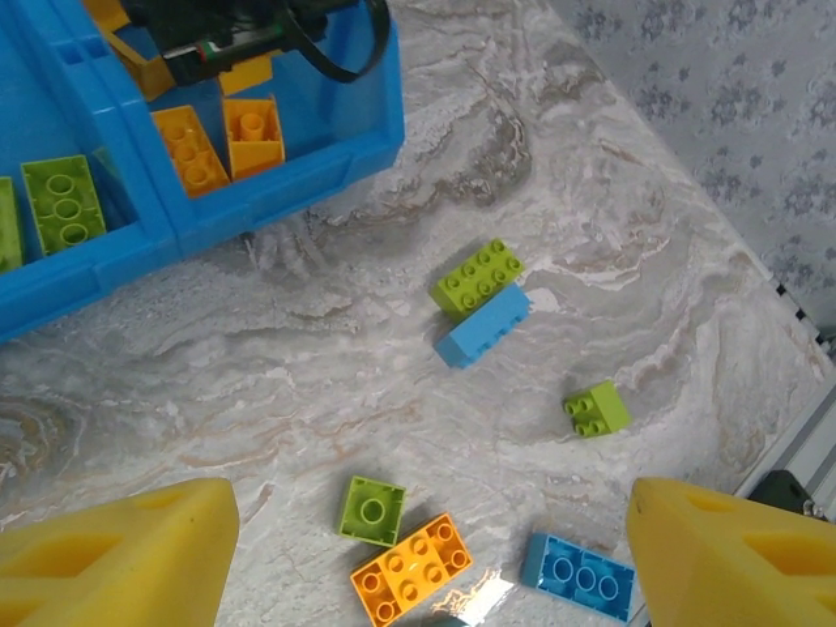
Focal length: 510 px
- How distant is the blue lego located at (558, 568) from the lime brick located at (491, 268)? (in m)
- approximately 0.196 m
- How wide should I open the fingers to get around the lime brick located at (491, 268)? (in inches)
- approximately 1.1 in
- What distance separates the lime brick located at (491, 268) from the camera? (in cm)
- approximately 35.8 cm
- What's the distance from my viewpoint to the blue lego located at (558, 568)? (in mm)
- approximately 308 mm
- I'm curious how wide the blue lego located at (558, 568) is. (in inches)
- approximately 1.2 in
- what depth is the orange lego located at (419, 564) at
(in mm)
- approximately 279 mm
